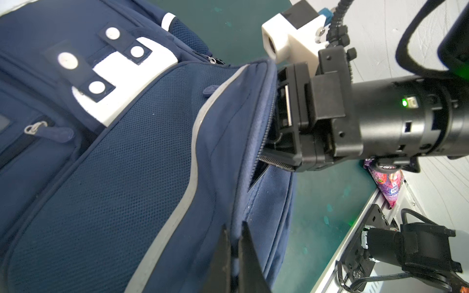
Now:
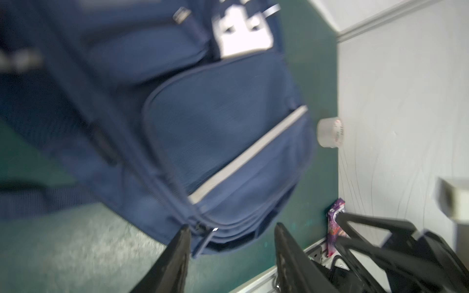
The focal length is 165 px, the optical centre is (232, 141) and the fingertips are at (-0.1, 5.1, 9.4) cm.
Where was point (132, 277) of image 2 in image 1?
out of view
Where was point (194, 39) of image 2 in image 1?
[59, 142]
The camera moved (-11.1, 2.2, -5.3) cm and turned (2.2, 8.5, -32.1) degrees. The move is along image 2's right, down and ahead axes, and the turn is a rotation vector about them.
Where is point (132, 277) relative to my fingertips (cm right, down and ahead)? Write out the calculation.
In image 1: out of view, so can't triangulate
Depth by eye ≈ 21.1 cm
Right of the camera ≈ -12.8 cm
Down from the camera ≈ 16.3 cm
Offset = (right, down, depth) − fingertips = (-12.8, 16.3, 21.1) − (-0.1, 5.1, 9.4) = (-12.7, 11.2, 11.7) cm
Is that point where the fingertips would close? no
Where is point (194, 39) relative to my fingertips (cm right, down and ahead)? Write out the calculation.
In image 1: (59, 142)
Lens distortion: small
Corrected for the turn = (59, 142) rotated by (-2.2, -8.5, 32.1) degrees = (32, 33)
Shift in x = 32 − 194 = -162 px
Pixels from centre = 32 − 232 = -200 px
Depth = (focal length × move right − pixels from centre × move ahead) ÷ shift = (165 × (-11.1) − (-200) × (-5.3)) ÷ (-162) = (-1831.5 − 1060) ÷ (-162) = -2891.5 ÷ (-162) = 17.8 cm
Right of the camera ≈ -4.1 cm
Down from the camera ≈ -10.3 cm
Offset = (right, down, depth) − fingertips = (-4.1, -10.3, 17.8) − (-0.1, 5.1, 9.4) = (-4.0, -15.4, 8.4) cm
Is that point where the fingertips would close? no
